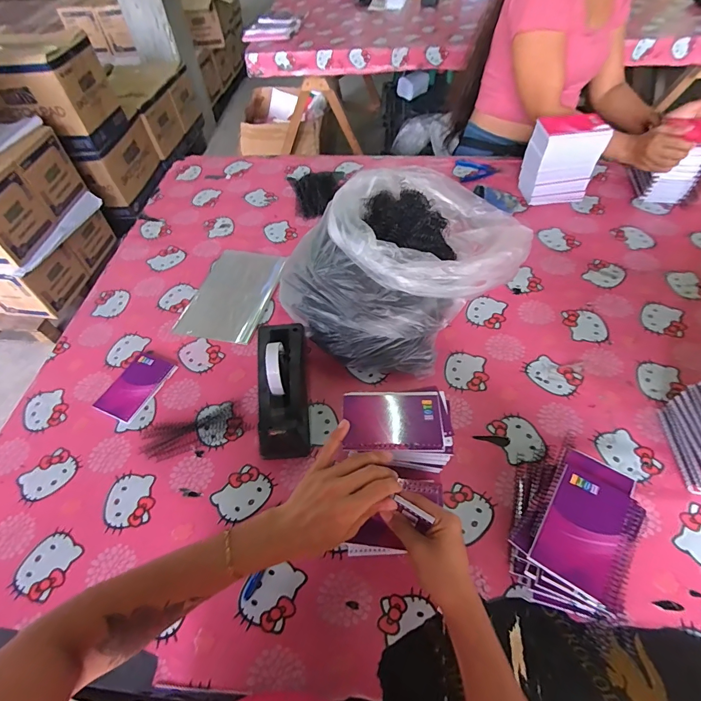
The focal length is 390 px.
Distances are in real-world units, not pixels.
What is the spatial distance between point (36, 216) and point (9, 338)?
0.66 meters

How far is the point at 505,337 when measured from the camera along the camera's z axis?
0.75 meters

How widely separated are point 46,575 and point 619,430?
0.88 metres

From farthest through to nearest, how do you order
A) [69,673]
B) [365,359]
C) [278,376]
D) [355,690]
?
[365,359]
[278,376]
[355,690]
[69,673]

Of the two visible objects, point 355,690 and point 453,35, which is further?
point 453,35

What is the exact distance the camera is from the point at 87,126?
206.2cm

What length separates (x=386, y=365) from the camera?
673mm

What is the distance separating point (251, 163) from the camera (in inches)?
46.75

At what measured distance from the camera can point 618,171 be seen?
107.9 cm

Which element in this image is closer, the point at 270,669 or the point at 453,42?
the point at 270,669

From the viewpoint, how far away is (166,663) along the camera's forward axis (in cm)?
44.9

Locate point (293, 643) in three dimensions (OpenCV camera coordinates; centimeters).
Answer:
(-7.2, 36.5, 46.0)

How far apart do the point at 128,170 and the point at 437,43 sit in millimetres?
1858

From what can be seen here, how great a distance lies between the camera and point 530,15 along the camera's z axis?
2.983 ft

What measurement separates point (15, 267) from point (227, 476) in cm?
182.0

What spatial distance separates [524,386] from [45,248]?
2200 millimetres

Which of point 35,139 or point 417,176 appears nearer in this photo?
point 417,176

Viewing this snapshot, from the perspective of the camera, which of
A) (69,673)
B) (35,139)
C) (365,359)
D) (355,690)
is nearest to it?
(69,673)

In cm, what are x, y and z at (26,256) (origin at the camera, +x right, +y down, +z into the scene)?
(-151.0, -42.9, 177.6)

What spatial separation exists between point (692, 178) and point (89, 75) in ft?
8.92

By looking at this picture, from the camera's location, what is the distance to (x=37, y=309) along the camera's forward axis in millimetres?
1924

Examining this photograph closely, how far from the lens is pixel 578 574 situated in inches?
16.28

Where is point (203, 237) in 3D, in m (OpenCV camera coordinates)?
(-0.369, -0.279, 0.973)
